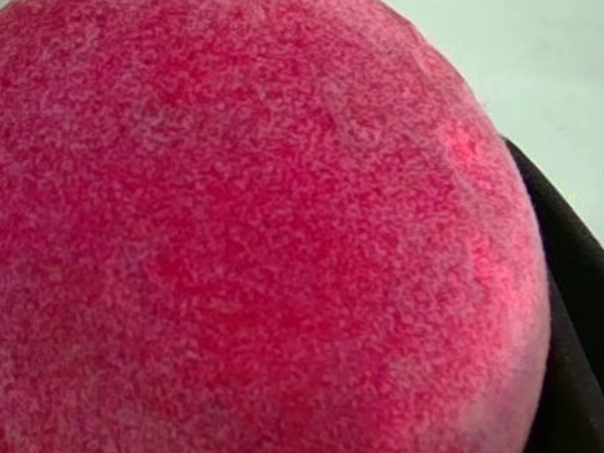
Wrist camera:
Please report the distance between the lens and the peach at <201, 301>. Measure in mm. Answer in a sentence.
The range from the camera to the peach at <201, 301> is 72 millimeters.
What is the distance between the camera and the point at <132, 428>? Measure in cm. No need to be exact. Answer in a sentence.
Measured from the camera, the point at <132, 428> is 7 centimeters away.
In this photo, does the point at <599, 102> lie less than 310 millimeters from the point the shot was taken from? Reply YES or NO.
YES
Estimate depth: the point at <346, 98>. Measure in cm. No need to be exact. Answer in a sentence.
The camera sees the point at <346, 98> at a depth of 8 centimeters.
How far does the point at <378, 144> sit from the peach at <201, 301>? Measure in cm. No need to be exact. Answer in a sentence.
The vector from the peach at <201, 301> to the point at <378, 144> has a length of 2 centimeters.
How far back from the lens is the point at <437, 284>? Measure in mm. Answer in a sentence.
From the viewpoint of this photo, the point at <437, 284> is 77 millimeters away.
